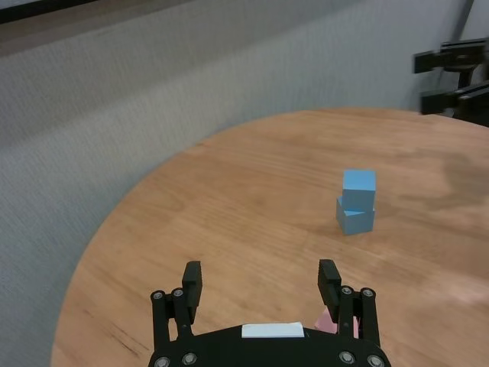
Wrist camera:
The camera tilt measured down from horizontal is 38 degrees.
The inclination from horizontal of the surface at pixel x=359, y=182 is 1 degree.
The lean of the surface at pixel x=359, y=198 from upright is 0 degrees.
